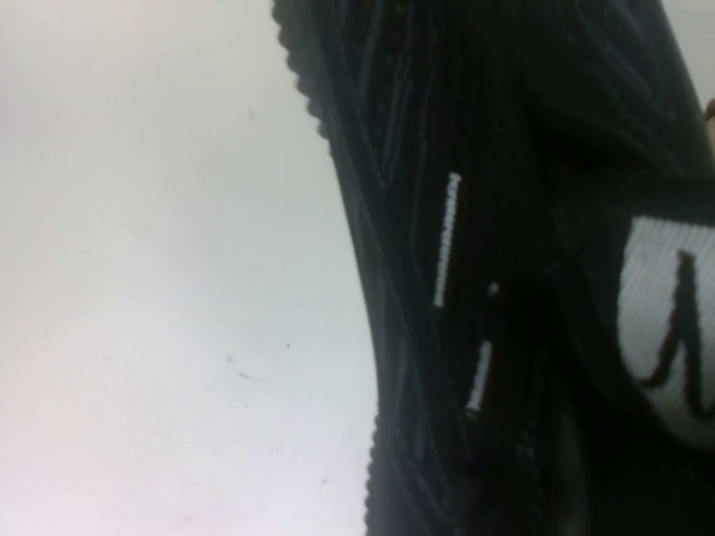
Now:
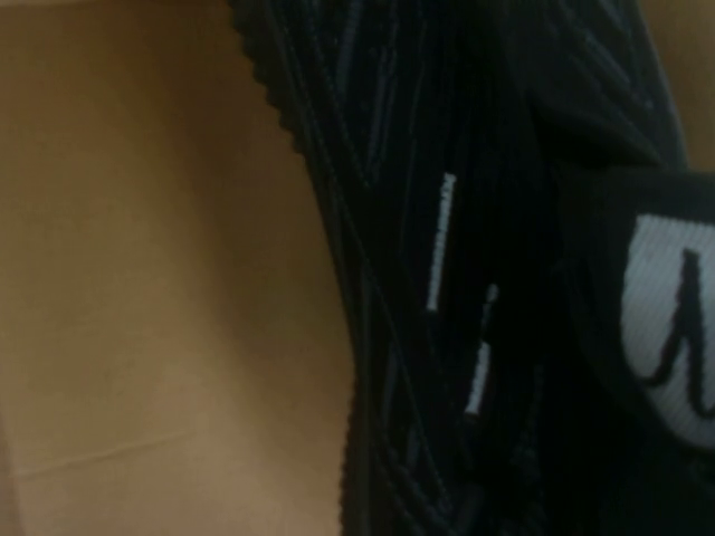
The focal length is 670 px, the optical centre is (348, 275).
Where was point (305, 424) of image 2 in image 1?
out of view
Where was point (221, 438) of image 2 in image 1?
out of view
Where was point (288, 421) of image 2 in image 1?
out of view
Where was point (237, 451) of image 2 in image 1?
out of view
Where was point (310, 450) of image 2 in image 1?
out of view
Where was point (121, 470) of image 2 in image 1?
out of view
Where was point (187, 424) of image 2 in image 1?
out of view
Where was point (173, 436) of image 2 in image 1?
out of view
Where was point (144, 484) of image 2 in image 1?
out of view
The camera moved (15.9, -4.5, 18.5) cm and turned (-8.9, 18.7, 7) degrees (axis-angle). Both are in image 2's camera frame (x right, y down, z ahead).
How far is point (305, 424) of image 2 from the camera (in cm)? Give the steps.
In image 1: out of view, so can't triangulate
Depth ≈ 25.6 cm
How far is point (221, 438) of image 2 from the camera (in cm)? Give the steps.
In image 1: out of view, so can't triangulate
Depth ≈ 24.4 cm
